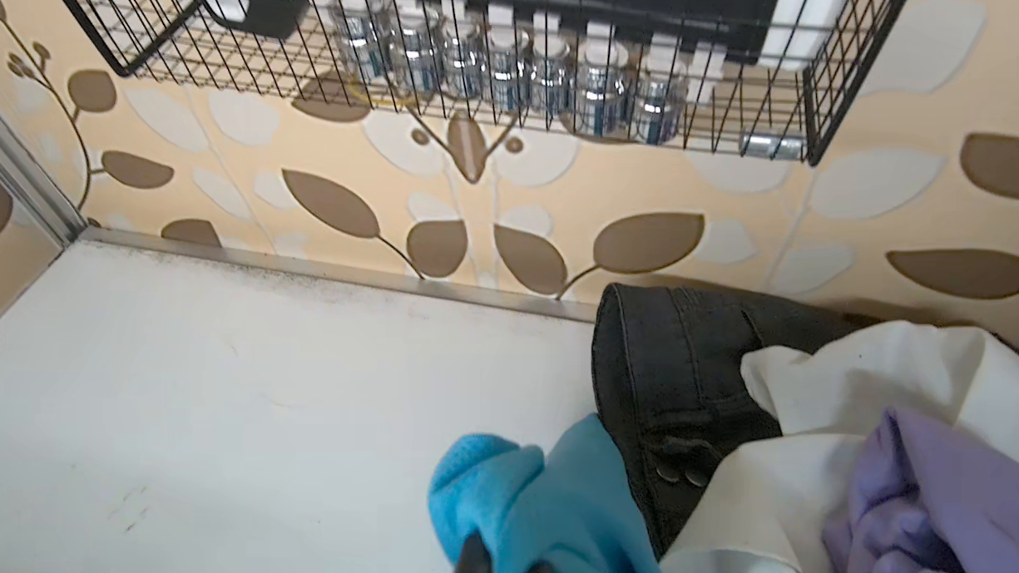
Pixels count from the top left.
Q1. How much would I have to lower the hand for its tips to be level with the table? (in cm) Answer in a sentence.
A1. I'd estimate 37.1 centimeters.

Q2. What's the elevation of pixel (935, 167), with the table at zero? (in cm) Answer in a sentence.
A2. It's 19.3 centimeters up.

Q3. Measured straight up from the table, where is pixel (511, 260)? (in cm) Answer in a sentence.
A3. It's 3.5 centimeters up.

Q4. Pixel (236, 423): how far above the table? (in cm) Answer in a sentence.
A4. Its height is 0.0 centimeters.

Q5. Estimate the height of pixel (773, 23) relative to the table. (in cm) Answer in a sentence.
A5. Its height is 37.6 centimeters.

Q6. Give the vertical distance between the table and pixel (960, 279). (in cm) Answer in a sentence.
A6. Its height is 8.9 centimeters.

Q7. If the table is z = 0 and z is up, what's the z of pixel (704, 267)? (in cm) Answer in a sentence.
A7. It's 6.4 centimeters up.

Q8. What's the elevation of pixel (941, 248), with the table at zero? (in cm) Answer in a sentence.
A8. It's 11.9 centimeters up.

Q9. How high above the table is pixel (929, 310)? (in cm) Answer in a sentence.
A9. Its height is 5.0 centimeters.

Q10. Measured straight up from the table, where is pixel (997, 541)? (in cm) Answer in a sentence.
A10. Its height is 14.9 centimeters.

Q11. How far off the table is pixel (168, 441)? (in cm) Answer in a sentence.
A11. Its height is 0.0 centimeters.

